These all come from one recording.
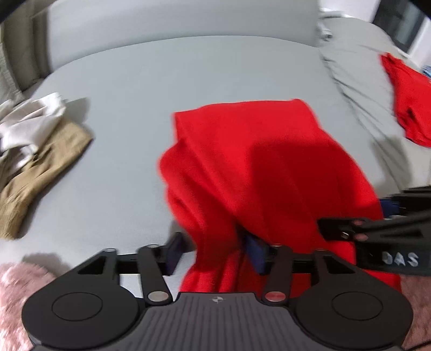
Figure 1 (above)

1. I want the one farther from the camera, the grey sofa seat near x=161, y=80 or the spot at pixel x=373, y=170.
the grey sofa seat near x=161, y=80
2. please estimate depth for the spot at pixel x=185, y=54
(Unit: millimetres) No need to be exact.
342 mm
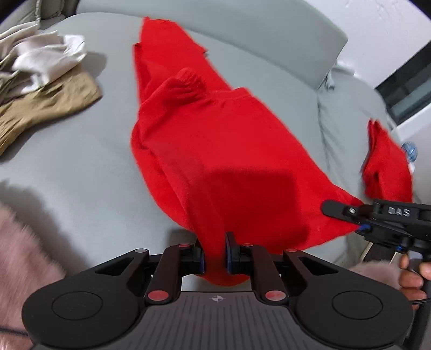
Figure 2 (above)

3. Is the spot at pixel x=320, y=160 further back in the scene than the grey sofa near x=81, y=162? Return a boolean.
true
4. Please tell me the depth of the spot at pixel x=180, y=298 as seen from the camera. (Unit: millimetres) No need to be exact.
58 mm
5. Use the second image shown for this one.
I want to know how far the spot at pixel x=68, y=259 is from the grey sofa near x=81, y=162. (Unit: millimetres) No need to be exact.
98 mm
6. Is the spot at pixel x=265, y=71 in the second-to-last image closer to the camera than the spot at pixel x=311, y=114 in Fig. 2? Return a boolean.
true
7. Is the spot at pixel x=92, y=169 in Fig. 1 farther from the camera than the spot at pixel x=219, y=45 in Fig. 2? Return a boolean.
false
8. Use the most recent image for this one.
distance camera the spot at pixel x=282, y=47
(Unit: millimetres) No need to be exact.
463 mm
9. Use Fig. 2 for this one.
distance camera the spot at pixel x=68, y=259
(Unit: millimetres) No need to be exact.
133 mm
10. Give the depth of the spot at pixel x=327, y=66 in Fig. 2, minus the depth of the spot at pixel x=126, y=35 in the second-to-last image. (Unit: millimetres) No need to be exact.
90 mm
